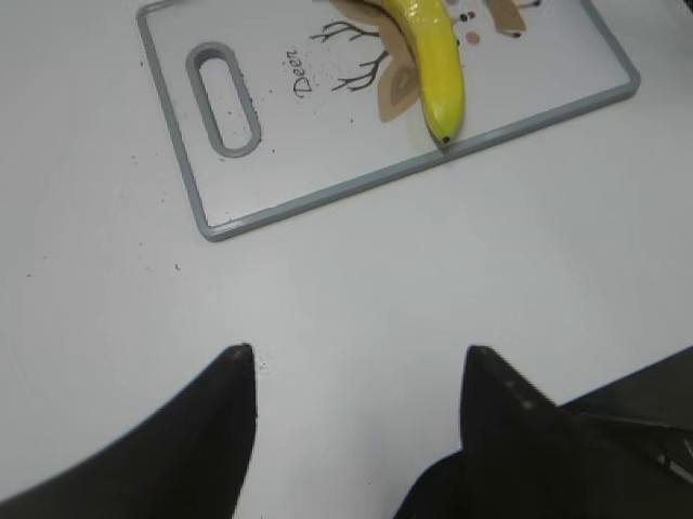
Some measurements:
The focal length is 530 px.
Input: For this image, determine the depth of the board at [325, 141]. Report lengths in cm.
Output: I'd estimate 41.3 centimetres.
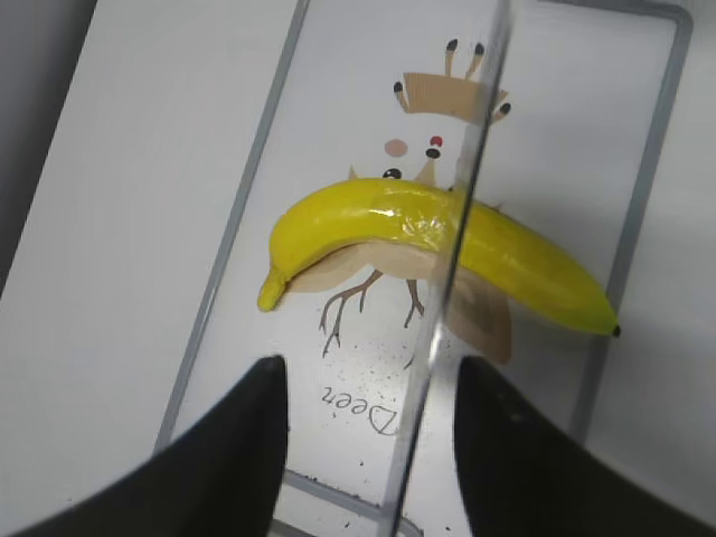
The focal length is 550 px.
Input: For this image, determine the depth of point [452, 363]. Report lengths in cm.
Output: I'd estimate 29.3 centimetres.
